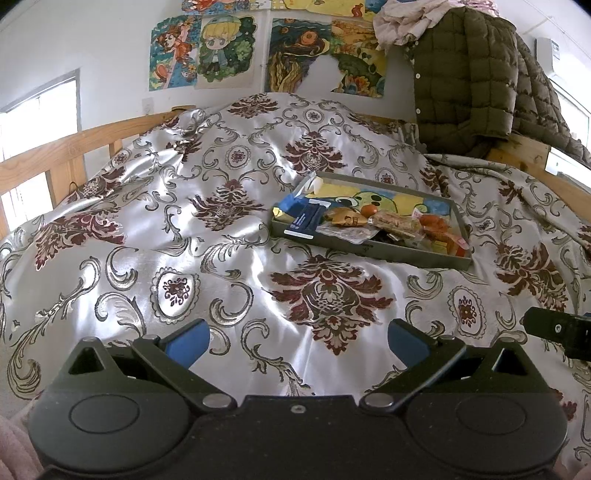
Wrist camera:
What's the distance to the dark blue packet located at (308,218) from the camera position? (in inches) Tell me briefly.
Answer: Looks like 18.5 inches.
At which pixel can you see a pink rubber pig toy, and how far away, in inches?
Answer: I can't see the pink rubber pig toy here.
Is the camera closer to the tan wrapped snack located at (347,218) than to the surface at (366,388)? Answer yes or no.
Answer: No
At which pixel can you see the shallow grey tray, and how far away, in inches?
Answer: (406,255), 16.6 inches
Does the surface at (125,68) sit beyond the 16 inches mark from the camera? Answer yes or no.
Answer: Yes
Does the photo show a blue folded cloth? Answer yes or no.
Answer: No
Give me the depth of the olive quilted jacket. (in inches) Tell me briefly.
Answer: 24.4 inches, roughly.
